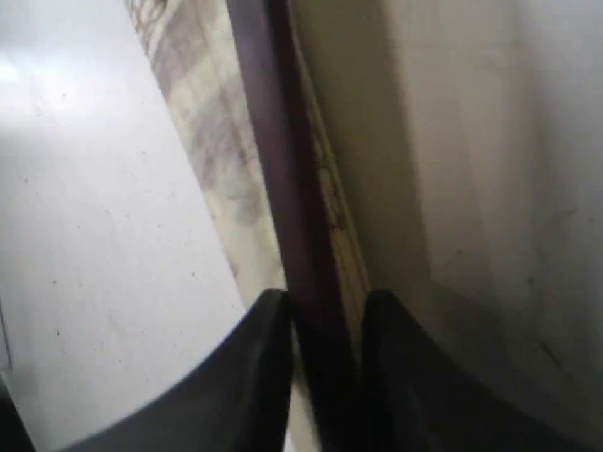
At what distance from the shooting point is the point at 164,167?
251 millimetres

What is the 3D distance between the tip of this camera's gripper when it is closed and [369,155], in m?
0.045

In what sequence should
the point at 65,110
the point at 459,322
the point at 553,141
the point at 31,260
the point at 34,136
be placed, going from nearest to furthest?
the point at 553,141 → the point at 459,322 → the point at 65,110 → the point at 34,136 → the point at 31,260

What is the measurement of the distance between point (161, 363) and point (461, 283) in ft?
0.675

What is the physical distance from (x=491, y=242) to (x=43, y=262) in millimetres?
477

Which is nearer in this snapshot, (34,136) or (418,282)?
(418,282)

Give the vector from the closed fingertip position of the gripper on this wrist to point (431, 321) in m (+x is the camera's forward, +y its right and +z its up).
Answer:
(0.009, 0.024, 0.001)

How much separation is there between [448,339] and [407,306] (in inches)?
0.51

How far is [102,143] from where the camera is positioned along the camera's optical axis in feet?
1.048

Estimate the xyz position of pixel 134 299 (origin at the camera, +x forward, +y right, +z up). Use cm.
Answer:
(31.3, -8.9, -3.9)

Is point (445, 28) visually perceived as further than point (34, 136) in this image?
No

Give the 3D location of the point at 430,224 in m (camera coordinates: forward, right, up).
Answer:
(0.126, 0.029, 0.000)

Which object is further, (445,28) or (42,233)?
(42,233)

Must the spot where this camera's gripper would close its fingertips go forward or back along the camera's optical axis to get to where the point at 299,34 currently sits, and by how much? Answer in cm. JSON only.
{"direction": "forward", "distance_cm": 3.2}

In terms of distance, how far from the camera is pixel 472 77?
110 millimetres

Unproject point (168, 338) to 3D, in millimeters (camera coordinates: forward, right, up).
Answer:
(279, -63, -53)

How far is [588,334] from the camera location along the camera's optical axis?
0.100 meters

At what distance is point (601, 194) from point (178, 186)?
180 mm

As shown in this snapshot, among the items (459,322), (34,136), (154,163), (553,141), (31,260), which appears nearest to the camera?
(553,141)

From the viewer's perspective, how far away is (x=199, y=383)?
0.081m

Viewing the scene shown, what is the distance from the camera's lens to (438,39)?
0.379 ft

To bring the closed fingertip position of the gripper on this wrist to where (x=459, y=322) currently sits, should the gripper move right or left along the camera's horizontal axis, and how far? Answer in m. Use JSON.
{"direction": "right", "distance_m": 0.028}

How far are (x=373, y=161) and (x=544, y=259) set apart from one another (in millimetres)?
49

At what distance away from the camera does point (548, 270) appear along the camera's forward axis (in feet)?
0.341

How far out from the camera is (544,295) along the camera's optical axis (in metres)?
0.106

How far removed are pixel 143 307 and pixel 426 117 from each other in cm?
22.1

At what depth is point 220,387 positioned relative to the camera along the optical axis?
0.079m
